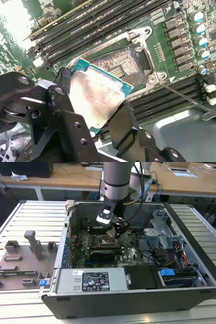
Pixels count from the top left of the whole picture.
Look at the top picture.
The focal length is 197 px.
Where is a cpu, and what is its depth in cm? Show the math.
Location: (97, 98)
Endpoints: (71, 76), (115, 111)
Span in pixels = √((115 - 71)² + (111 - 76)²) = 56 px
Actual span ≈ 4.2 cm
Distance = focal length · actual span / span in pixels = 197 · 4.2 / 56 = 14.8 cm
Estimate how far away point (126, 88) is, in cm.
14.1
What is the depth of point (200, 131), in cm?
22.2
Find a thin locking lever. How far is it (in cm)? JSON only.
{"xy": [196, 103], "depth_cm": 23.7}
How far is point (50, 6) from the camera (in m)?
0.18
